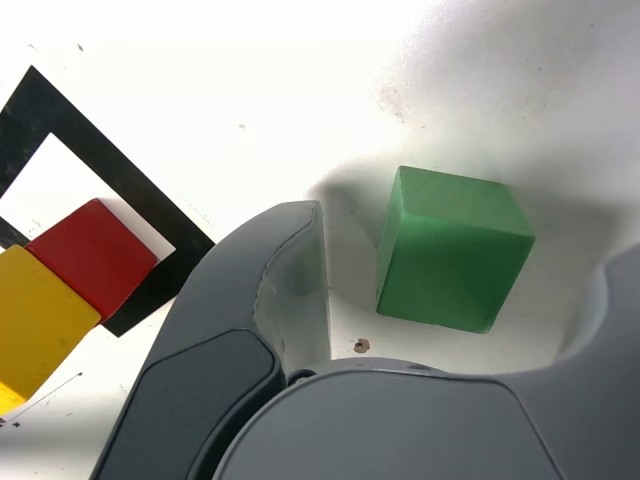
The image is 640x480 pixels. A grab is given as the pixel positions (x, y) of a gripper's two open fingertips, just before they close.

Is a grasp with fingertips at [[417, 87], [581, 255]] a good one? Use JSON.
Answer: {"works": false, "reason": "slips"}

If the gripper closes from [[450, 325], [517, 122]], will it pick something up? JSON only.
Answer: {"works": true}

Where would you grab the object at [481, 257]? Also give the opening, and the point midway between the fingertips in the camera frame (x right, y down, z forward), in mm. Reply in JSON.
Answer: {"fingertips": [[335, 237], [546, 231]], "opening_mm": 77, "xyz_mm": [45, -2, 147]}

